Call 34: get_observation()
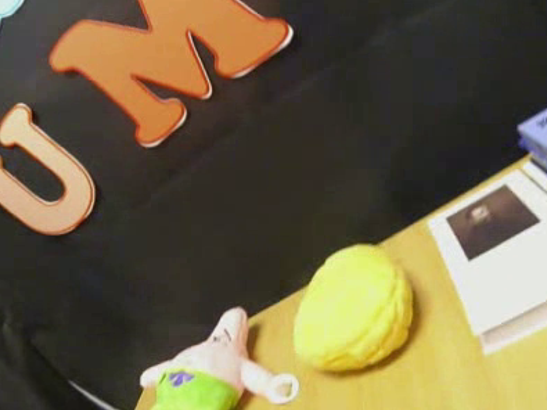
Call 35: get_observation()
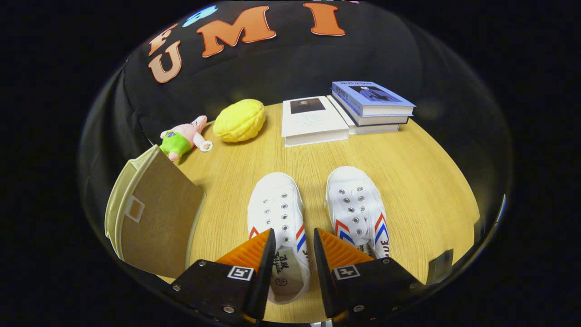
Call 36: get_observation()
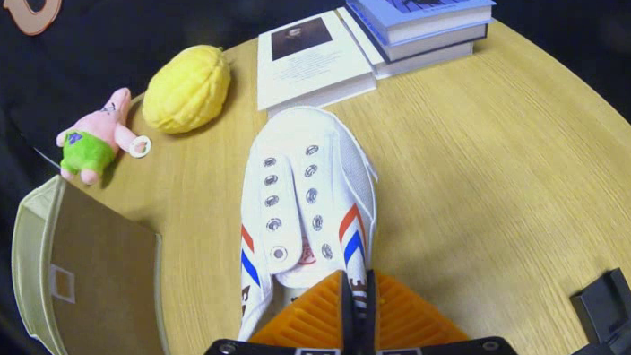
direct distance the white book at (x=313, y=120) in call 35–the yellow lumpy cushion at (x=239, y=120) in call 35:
0.198 meters.
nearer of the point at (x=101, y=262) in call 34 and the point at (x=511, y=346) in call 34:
The point at (x=511, y=346) in call 34.
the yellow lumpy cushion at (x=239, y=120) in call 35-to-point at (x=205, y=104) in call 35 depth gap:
0.269 meters.
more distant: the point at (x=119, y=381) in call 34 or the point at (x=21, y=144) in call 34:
The point at (x=119, y=381) in call 34.
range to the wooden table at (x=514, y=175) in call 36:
0.254 meters.
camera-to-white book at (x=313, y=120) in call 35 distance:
0.384 meters.
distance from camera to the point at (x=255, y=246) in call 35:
0.108 meters.
